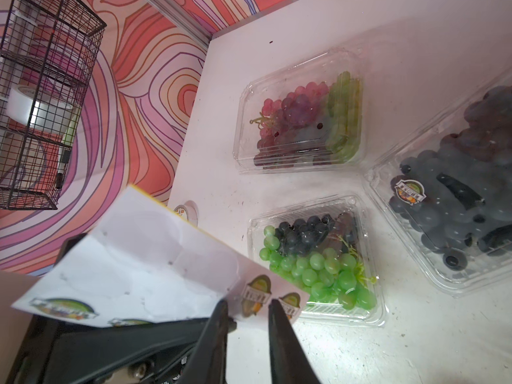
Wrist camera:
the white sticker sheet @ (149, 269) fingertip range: 5 centimetres
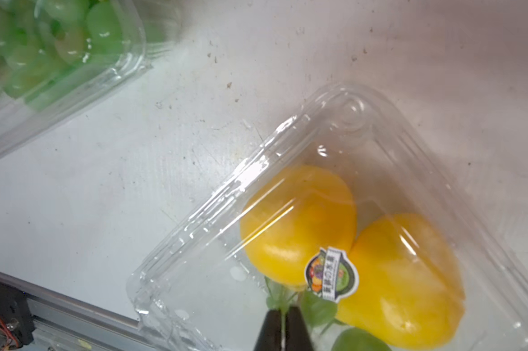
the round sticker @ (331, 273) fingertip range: 5 centimetres
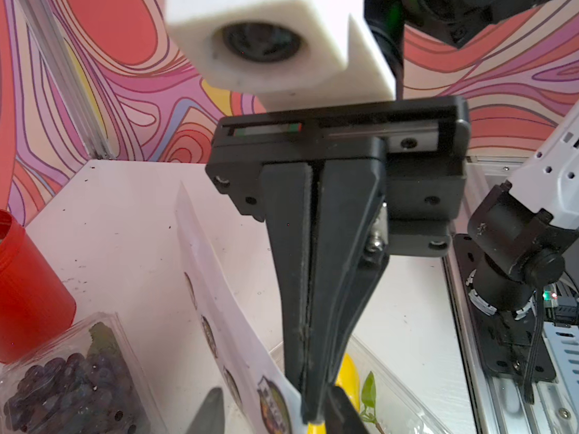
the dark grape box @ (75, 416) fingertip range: 32 centimetres
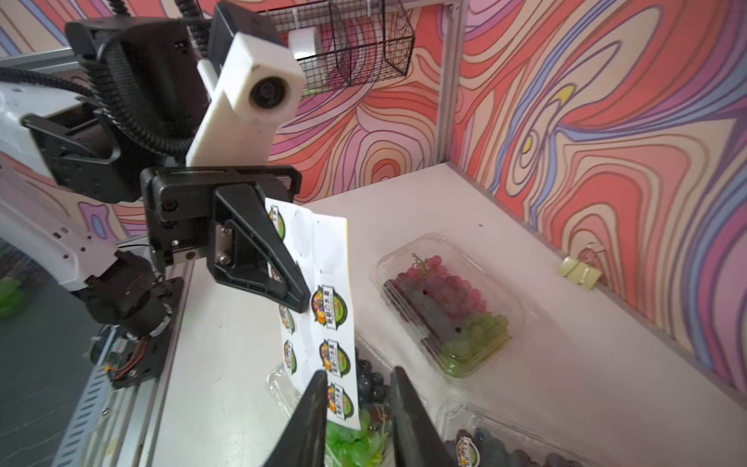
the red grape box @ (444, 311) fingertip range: 32 centimetres
